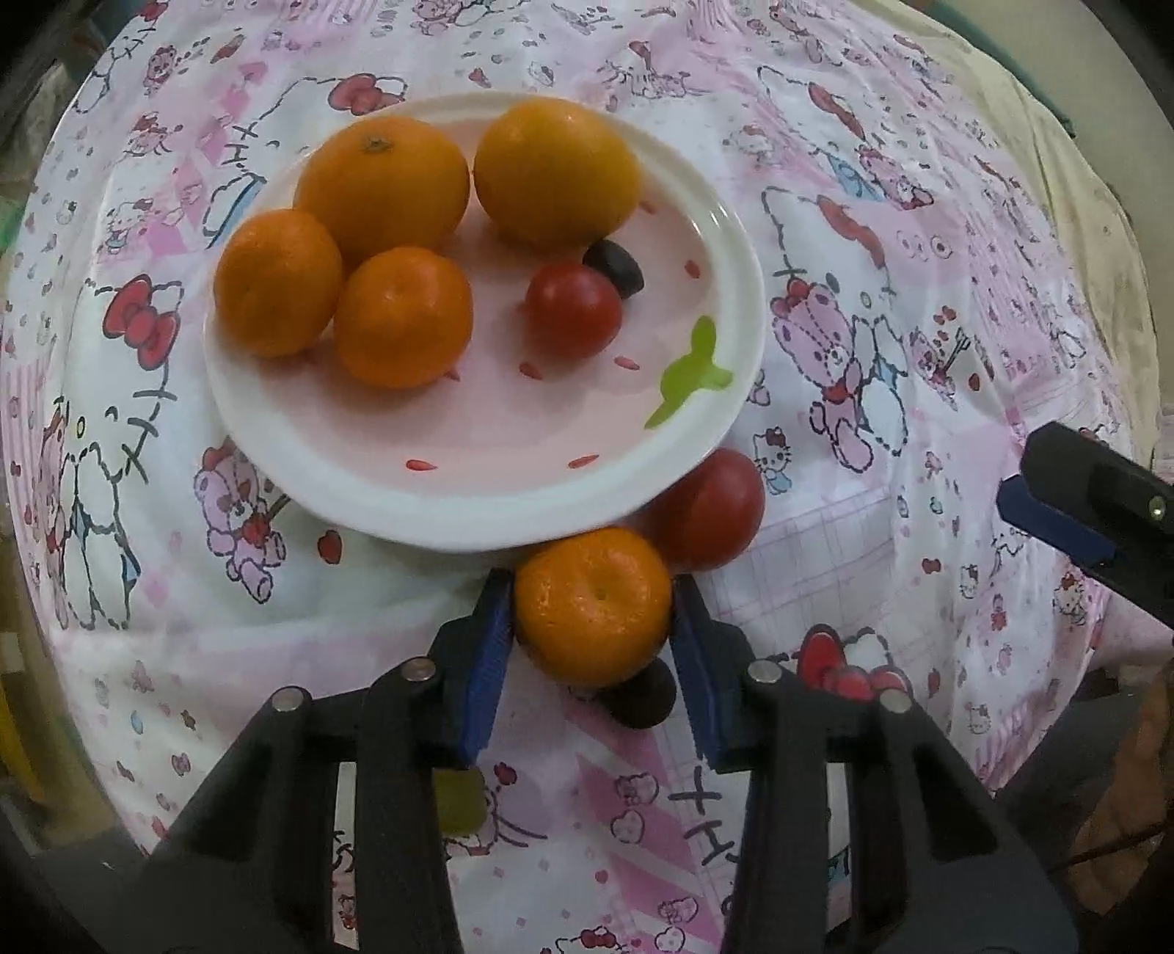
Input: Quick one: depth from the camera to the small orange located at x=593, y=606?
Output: 4.0 inches, roughly.
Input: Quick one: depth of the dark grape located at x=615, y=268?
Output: 5.8 inches, roughly.
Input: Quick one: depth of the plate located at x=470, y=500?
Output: 4.7 inches, roughly.
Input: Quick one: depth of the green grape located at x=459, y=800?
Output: 3.8 inches, roughly.
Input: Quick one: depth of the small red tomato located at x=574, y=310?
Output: 5.3 inches, roughly.
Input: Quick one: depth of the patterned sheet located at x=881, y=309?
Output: 6.8 inches, roughly.
